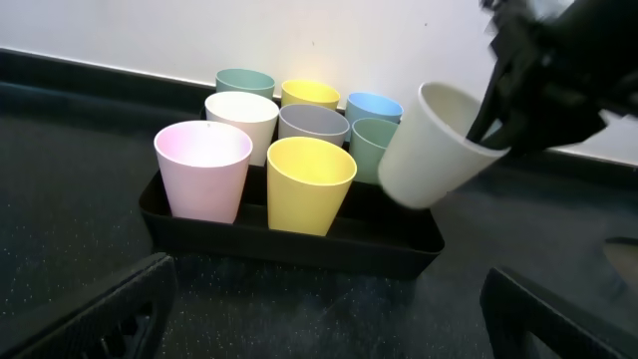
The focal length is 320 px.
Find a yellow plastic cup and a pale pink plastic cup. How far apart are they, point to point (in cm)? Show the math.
Yellow plastic cup: pixel (311, 166), depth: about 31.0 cm
Pale pink plastic cup: pixel (202, 148), depth: about 29.5 cm
Offset across the image: about 10.1 cm
Depth offset = 31.0 - 29.5 = 1.5 cm
Total distance = sqrt(offset across the image^2 + depth offset^2) = sqrt(10.1^2 + 1.5^2) = 10.2 cm
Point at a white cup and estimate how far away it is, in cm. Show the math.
Pixel: (433, 160)
Edges: (407, 110), (459, 186)
Size in pixels = sqrt((459 - 407)^2 + (186 - 110)^2) = 92 px
Actual size: about 7.3 cm
Distance from the camera = focal length * actual size / size in pixels = 320 * 7.3 / 92 = 25.4 cm
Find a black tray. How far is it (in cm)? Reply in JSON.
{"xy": [393, 228], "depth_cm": 35.8}
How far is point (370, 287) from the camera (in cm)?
28.6
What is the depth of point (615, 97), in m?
0.172
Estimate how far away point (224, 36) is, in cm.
44.5
